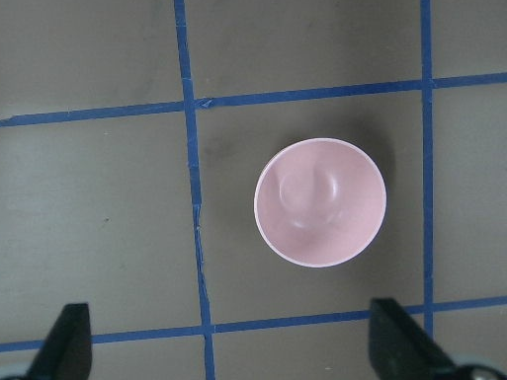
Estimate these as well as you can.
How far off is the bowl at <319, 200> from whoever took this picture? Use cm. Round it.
47 cm.
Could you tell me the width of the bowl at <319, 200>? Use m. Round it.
0.12 m or so.
